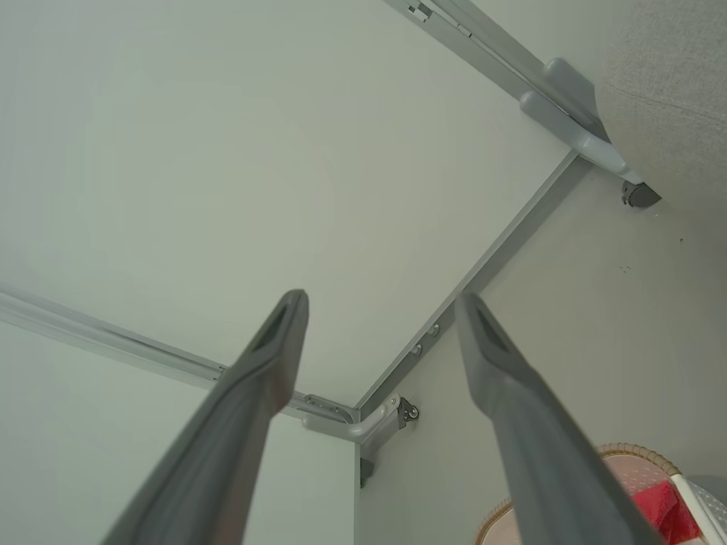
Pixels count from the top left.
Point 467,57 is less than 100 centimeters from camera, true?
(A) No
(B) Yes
(B) Yes

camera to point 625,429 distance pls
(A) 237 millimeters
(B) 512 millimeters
(B) 512 millimeters

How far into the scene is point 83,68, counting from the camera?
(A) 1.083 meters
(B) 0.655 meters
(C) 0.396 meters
(B) 0.655 meters

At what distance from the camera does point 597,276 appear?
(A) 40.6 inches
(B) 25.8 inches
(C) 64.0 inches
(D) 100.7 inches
(B) 25.8 inches

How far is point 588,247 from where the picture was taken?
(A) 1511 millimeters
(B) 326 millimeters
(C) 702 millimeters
(C) 702 millimeters

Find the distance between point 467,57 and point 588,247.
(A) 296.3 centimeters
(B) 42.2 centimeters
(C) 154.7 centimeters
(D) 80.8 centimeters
(B) 42.2 centimeters

